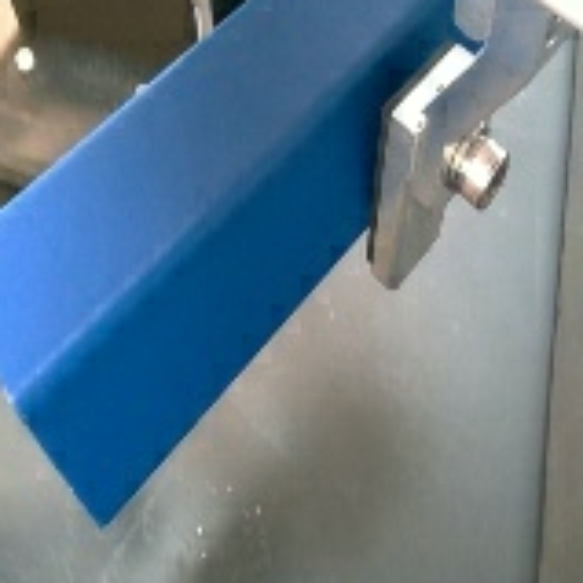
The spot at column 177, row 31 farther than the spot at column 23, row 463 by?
0.063 metres
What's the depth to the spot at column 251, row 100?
0.105 metres
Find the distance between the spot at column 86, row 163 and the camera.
0.101 metres
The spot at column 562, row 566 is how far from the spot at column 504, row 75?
0.172 metres
